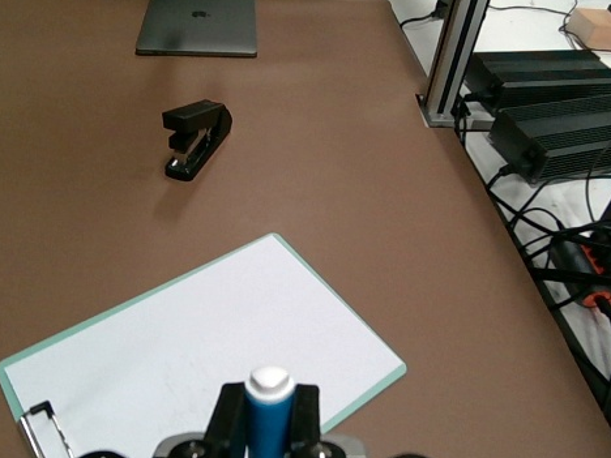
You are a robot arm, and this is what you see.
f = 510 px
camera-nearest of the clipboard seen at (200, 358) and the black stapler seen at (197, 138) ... clipboard
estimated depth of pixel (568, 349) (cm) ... 51
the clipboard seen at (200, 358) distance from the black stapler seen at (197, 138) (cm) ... 31
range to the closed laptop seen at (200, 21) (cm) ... 97
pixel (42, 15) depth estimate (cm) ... 96
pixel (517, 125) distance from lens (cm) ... 72
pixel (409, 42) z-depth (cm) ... 102
